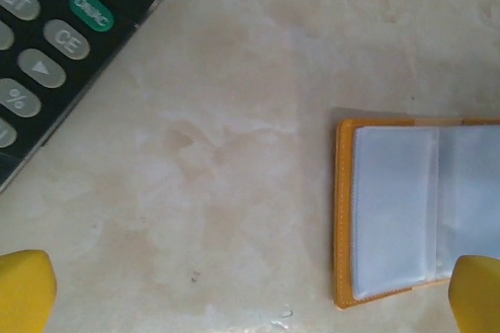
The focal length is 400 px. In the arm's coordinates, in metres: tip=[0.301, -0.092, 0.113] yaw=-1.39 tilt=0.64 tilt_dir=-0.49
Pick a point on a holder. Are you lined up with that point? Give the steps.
Holder: pixel (432, 212)
Where the gripper would land if lowered vertically: (159, 208)
Offset right in the image ≈ 0.163 m
Offset up in the image ≈ -0.010 m
Image right, in the arm's axes = (cos(yaw), sin(yaw)) = (cos(-1.39), sin(-1.39)) = (0.180, -0.984)
Image up, in the arm's axes = (-sin(yaw), cos(yaw)) = (0.984, 0.180)
Move = offset right × image right + offset up × image up = 0.163 × (0.180, -0.984) + (-0.010) × (0.984, 0.180) = (0.020, -0.162) m
New position = tip + move = (0.301, -0.092) + (0.020, -0.162) = (0.321, -0.254) m
Distance to move = √(0.020² + (-0.162)²) = 0.163 m
Lined up (within 0.02 m)? 0.163 ≥ 0.02, so no
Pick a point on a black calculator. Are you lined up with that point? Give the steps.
Black calculator: pixel (22, 34)
Where the gripper would land if lowered vertically: (159, 208)
Offset right in the image ≈ -0.056 m
Offset up in the image ≈ 0.069 m
Image right, in the arm's axes = (cos(yaw), sin(yaw)) = (cos(-1.39), sin(-1.39)) = (0.180, -0.984)
Image up, in the arm's axes = (-sin(yaw), cos(yaw)) = (0.984, 0.180)
Move = offset right × image right + offset up × image up = -0.056 × (0.180, -0.984) + 0.069 × (0.984, 0.180) = (0.058, 0.068) m
New position = tip + move = (0.301, -0.092) + (0.058, 0.068) = (0.359, -0.024) m
Distance to move = √(0.058² + 0.068²) = 0.089 m
Lined up (within 0.02 m)? 0.089 ≥ 0.02, so no
